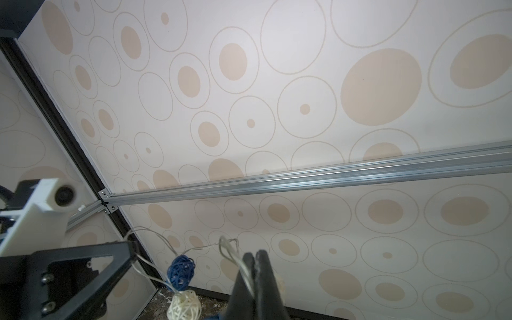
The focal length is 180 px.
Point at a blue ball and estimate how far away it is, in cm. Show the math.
Position in the image: (184, 262)
Endpoints: (169, 265), (191, 278)
Apparent span = √((191 − 169)² + (278 − 265)²) = 26 px
Real span ≈ 2.3 cm
Distance = focal length × real span ÷ apparent span = 180 × 2.3 ÷ 26 = 15.9 cm
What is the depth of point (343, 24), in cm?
26.2
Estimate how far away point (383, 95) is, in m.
0.280
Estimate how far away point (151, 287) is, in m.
0.809
